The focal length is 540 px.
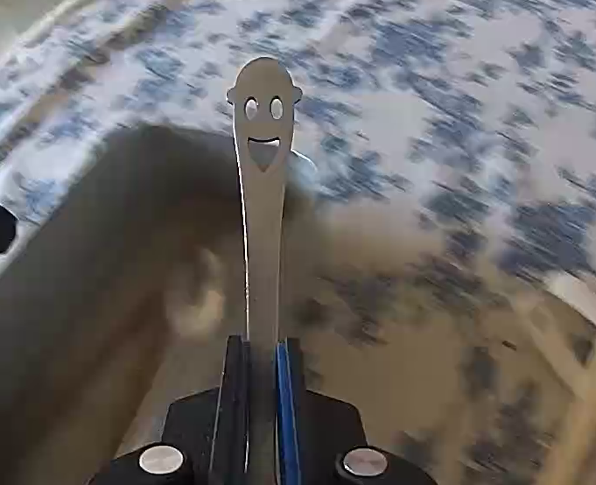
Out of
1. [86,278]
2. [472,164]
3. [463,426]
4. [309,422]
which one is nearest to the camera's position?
[309,422]

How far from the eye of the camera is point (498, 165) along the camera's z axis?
294 millimetres

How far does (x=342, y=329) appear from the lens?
24.4 cm

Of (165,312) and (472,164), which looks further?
(472,164)

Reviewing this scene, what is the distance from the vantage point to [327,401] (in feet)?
0.33

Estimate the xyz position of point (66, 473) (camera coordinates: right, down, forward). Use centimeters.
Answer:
(-10.3, 10.6, 21.2)

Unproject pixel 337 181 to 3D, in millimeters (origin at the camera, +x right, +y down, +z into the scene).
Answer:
(22, -34, 305)

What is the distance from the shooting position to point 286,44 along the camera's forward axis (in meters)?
0.41

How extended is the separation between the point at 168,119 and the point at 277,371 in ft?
0.98

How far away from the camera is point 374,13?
424 mm

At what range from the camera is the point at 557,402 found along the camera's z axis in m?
0.20

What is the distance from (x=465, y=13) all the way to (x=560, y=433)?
0.34m

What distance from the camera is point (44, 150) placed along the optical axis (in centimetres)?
37.4

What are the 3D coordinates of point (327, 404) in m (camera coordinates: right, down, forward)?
(0.006, 0.031, 0.099)

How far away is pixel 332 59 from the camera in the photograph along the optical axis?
0.39m

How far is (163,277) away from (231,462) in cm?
20.3

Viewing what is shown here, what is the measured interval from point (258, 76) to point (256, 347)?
0.07 m

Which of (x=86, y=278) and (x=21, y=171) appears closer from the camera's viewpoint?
(x=86, y=278)

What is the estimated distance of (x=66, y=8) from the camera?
1.841 ft

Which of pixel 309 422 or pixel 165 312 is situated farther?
pixel 165 312

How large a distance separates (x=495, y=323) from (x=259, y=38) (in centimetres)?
30.6

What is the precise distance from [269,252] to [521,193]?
0.20 meters

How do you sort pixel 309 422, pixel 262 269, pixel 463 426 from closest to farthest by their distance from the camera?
1. pixel 309 422
2. pixel 262 269
3. pixel 463 426
